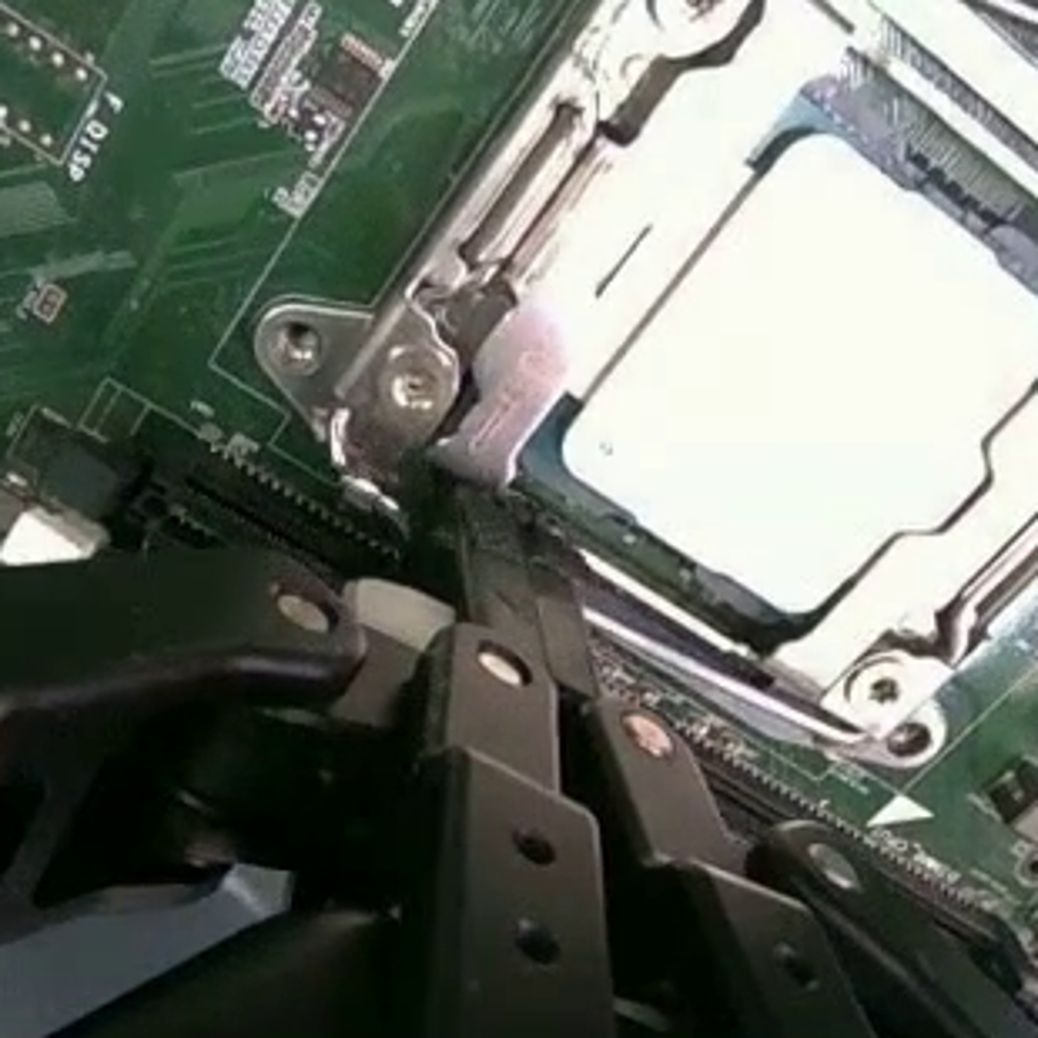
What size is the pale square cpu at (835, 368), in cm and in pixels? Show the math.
Physical size ≈ 4.3 cm
Endpoints: (695, 557), (948, 219)
Apparent size = √((948 - 695)² + (557 - 219)²) = 422 px
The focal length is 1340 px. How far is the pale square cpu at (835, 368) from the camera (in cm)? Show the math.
Depth = focal length × physical size / apparent size = 1340 × 4.3 / 422 = 13.7 cm
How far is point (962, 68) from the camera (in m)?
0.13
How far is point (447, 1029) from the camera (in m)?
0.07
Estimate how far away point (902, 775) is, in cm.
17.6
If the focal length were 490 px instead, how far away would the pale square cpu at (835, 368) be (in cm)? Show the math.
Depth = focal length × physical size / apparent size = 490 × 4.3 / 422 = 5.0 cm
